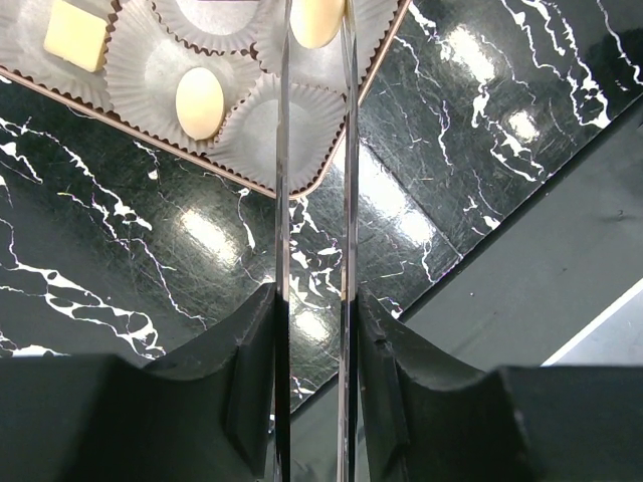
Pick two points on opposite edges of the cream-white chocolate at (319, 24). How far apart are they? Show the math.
Real span ≈ 1.9 cm
Endpoints: (290, 24), (340, 24)
Span in the image = 340 − 290 = 50 px
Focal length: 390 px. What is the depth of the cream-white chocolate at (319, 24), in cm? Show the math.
Depth = focal length × real span / span in the image = 390 × 1.9 / 50 = 14.8 cm
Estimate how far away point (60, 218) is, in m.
0.247
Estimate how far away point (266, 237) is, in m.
0.269
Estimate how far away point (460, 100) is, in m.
0.260
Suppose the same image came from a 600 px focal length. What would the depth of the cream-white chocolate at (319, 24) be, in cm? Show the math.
Depth = focal length × real span / span in the image = 600 × 1.9 / 50 = 22.8 cm
